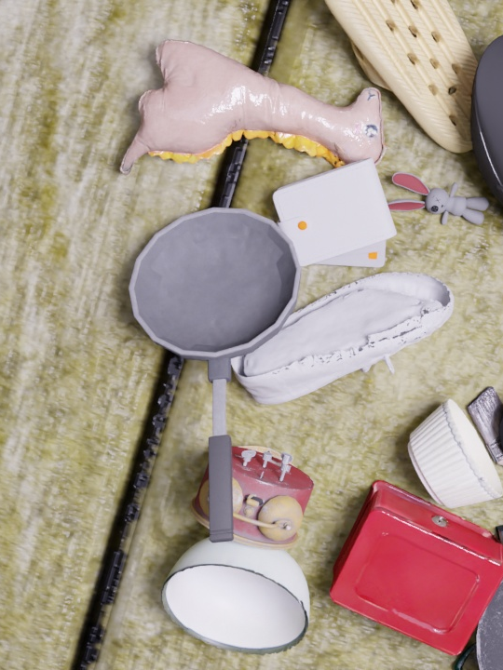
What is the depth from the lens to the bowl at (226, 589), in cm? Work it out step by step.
Edge pixels: (161, 595), (309, 595)
Physical span parallel to the image plane ~ 15.3 cm
Apparent span = 309 - 161 = 148 px
Focal length ~ 850 px
Depth = focal length * physical span / apparent span = 850 * 15.3 / 148 = 87.9 cm
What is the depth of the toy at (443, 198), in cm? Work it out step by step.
Edge pixels: (392, 181), (488, 201)
Physical span parallel to the image plane ~ 10.8 cm
Apparent span = sqrt((488 - 392)**2 + (201 - 181)**2) = 98 px
Depth = focal length * physical span / apparent span = 850 * 10.8 / 98 = 93.7 cm
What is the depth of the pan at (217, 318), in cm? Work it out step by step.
Edge pixels: (289, 237), (210, 537)
Physical span parallel to the image plane ~ 31.0 cm
Apparent span = sqrt((289 - 210)**2 + (537 - 237)**2) = 310 px
Depth = focal length * physical span / apparent span = 850 * 31.0 / 310 = 85.0 cm
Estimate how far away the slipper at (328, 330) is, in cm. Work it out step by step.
Edge pixels: (239, 382), (450, 292)
Physical span parallel to the image plane ~ 24.5 cm
Apparent span = sqrt((450 - 239)**2 + (382 - 292)**2) = 229 px
Depth = focal length * physical span / apparent span = 850 * 24.5 / 229 = 90.9 cm
